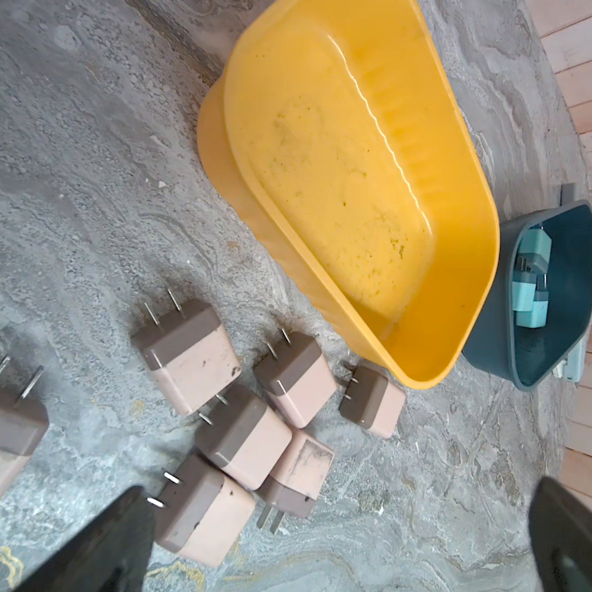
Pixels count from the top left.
Input: What is the projected distance from the fingertips to the pink plugs at (243, 438) along the approach direction?
Output: About 9.6 cm.
Input: The pink plugs at (243, 438), left of the hand or right of it?
Output: Left.
